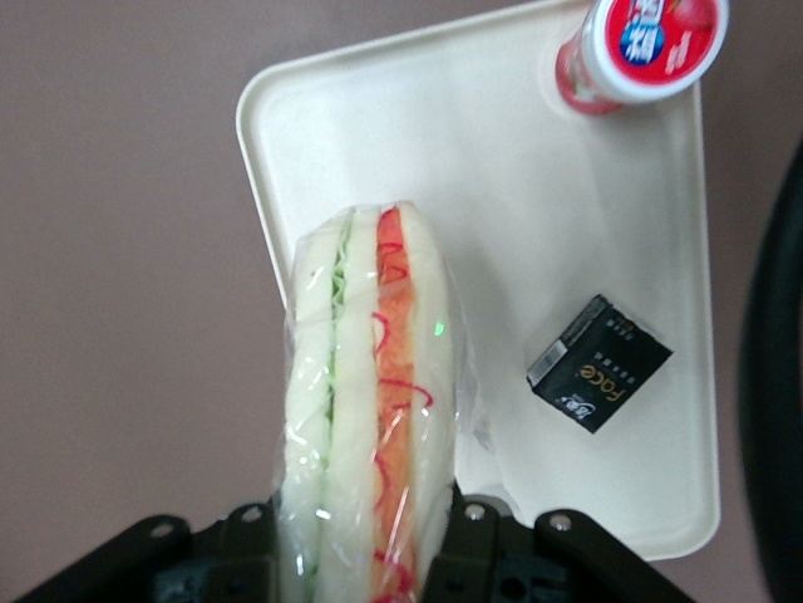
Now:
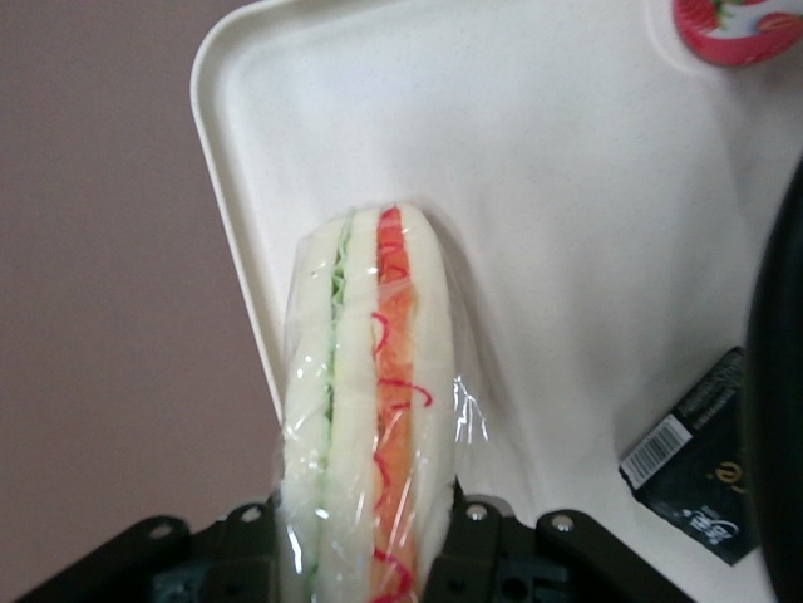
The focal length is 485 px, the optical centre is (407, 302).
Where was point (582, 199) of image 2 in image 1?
[501, 197]
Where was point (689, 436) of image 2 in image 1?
[566, 350]
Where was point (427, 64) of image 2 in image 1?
[398, 106]
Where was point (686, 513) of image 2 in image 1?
[564, 399]
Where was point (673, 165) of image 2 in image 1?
[558, 176]
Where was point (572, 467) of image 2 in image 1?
[497, 378]
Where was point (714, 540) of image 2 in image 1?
[581, 416]
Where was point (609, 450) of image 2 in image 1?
[520, 367]
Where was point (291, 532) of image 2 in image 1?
moved
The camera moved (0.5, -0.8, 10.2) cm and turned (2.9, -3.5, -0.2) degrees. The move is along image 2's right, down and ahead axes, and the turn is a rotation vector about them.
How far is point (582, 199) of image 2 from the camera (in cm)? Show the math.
Match in image 1: (501, 197)
Lens distortion: small
Without the rotation = (501, 197) rotated by (-2.9, 3.5, 0.2) degrees = (531, 222)
Parallax in x = 531 - 582 = -51 px
Pixels from centre = 531 - 407 = 124 px
Depth = (focal length * move right - pixels from centre * move ahead) / parallax = (485 * 0.5 - 124 * 10.2) / (-51) = (242.5 - 1264.8) / (-51) = -1022.3 / (-51) = 20.0 cm
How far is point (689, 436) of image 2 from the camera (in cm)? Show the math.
Match in image 1: (566, 350)
Lens distortion: small
Without the rotation = (566, 350) rotated by (-2.9, 3.5, 0.2) degrees = (600, 377)
Parallax in x = 600 - 689 = -89 px
Pixels from centre = 600 - 407 = 193 px
Depth = (focal length * move right - pixels from centre * move ahead) / parallax = (485 * 0.5 - 193 * 10.2) / (-89) = (242.5 - 1968.6) / (-89) = -1726.1 / (-89) = 19.4 cm
